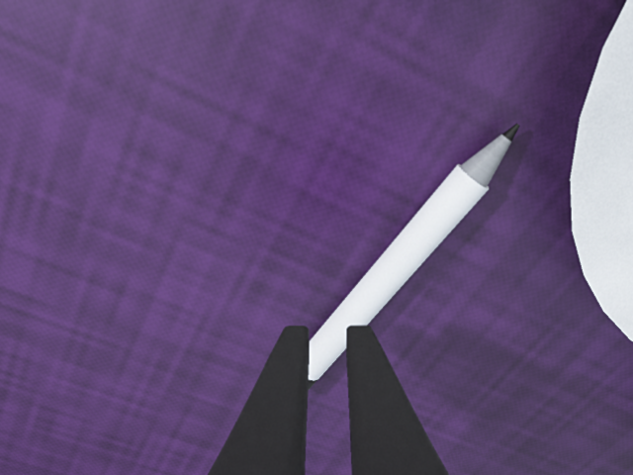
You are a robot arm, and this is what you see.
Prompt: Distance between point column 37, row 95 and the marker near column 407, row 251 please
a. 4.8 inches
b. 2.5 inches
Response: a

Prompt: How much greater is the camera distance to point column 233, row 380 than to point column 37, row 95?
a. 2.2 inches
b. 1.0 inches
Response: a

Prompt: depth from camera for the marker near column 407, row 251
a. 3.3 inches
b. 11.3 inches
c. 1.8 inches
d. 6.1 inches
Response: d

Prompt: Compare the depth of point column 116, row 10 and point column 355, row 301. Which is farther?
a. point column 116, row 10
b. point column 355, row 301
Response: b

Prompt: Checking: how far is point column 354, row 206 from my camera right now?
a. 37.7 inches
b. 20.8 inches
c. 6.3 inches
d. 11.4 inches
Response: c

